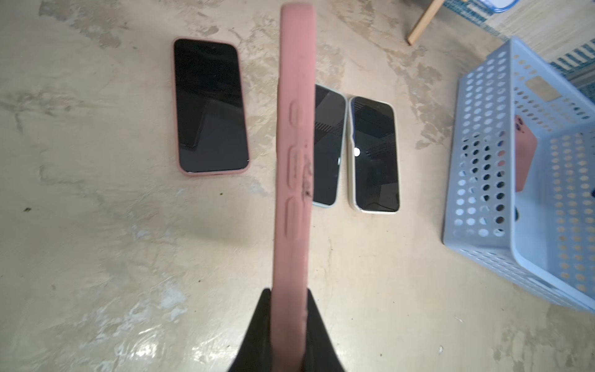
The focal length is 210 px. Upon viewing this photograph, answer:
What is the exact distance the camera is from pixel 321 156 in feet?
0.817

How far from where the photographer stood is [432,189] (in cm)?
31.2

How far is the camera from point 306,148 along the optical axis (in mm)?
62

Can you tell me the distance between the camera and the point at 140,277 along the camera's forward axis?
17.9cm

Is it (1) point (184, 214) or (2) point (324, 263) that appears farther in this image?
(2) point (324, 263)

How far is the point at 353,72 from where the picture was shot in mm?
311

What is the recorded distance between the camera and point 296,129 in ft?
0.203

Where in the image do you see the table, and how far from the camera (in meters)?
[96,258], 0.173 meters

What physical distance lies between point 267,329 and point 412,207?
11.35 inches

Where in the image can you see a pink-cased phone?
[295, 144]

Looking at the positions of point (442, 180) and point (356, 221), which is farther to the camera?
point (442, 180)

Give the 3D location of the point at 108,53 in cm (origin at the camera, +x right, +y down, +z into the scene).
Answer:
(-18.0, -11.9, 20.8)

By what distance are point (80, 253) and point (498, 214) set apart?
418 millimetres

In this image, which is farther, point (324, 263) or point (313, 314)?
point (324, 263)

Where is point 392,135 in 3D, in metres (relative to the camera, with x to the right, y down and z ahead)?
(0.145, -0.059, 0.291)

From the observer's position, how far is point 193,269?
19.3 centimetres

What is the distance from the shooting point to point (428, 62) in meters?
0.377

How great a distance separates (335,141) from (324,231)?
104 mm

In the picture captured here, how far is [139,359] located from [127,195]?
0.418ft
